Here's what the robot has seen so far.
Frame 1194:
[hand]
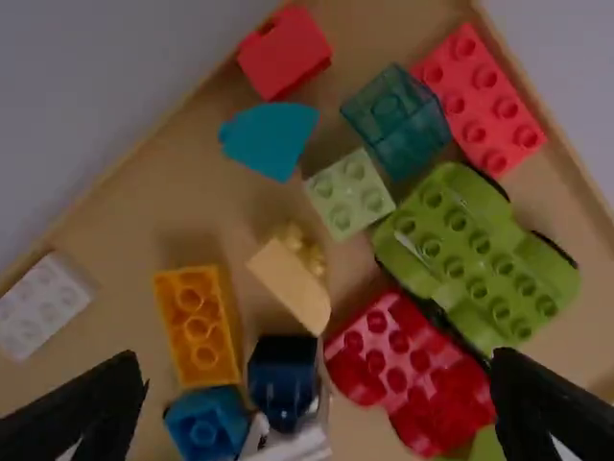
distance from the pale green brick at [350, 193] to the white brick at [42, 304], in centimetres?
17.8
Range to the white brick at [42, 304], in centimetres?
20.3
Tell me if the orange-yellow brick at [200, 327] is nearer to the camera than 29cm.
Yes
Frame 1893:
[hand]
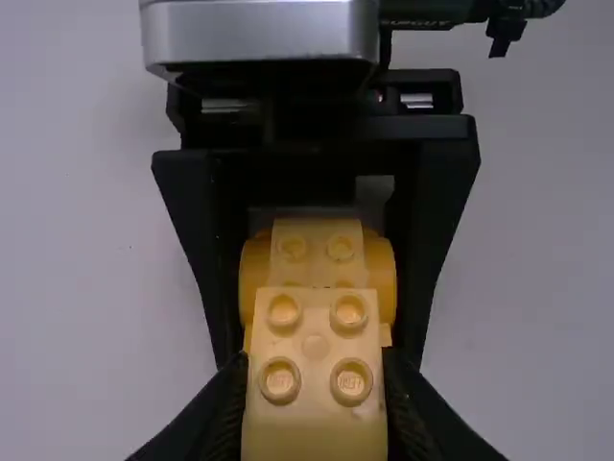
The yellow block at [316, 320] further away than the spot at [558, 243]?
No
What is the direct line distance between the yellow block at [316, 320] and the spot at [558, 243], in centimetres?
14.1
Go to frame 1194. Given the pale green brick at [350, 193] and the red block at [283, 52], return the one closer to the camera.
red block
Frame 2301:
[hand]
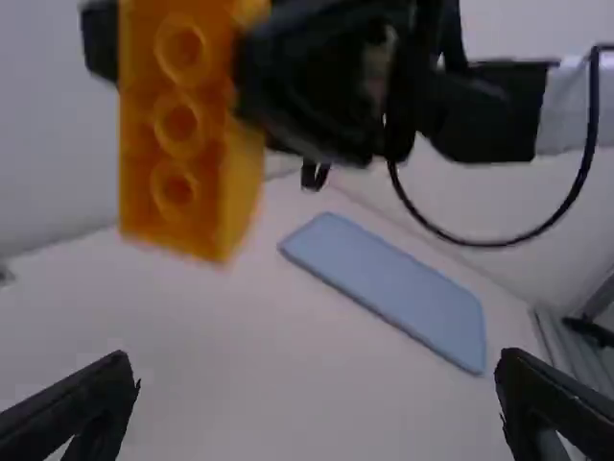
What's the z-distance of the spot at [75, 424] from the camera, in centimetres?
7.2
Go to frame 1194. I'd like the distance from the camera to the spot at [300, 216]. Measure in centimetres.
19.2
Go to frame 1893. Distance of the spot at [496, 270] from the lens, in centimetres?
16.6
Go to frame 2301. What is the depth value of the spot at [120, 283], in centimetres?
41.9
